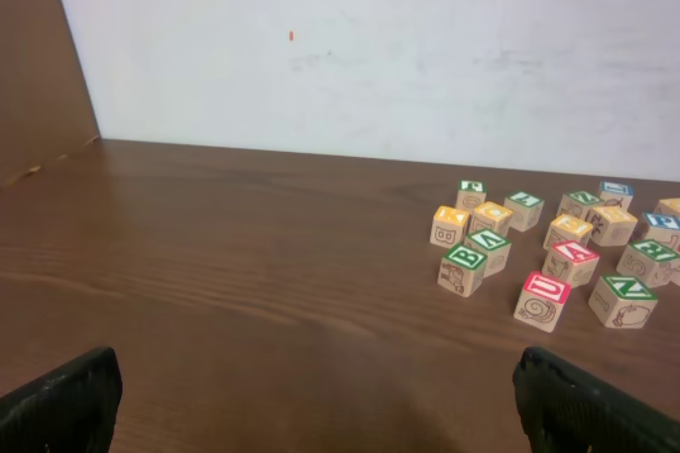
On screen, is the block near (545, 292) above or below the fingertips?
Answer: above
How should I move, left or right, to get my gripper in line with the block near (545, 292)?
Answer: right
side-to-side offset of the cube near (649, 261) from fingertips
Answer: right: 28.9 centimetres
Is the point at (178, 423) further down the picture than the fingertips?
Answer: yes
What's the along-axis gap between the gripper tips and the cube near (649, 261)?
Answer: 23.2 centimetres
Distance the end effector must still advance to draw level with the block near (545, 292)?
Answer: 18.9 centimetres
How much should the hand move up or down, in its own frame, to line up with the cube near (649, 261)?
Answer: down: 11.0 centimetres
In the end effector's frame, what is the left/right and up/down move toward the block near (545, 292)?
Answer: right: 17.8 centimetres and down: 11.2 centimetres
